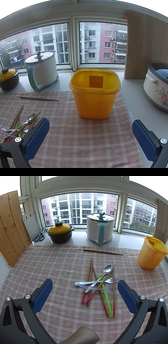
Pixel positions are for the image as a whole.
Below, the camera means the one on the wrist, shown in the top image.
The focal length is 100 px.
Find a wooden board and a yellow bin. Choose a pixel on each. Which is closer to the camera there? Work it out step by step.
Wooden board: pixel (154, 48), depth: about 47.6 cm
Yellow bin: pixel (95, 94), depth: about 25.1 cm
Compare the depths: 25.1 < 47.6
Closer to the camera: yellow bin
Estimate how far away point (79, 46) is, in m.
0.582
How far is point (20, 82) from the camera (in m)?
0.544
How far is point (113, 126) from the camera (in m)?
0.318
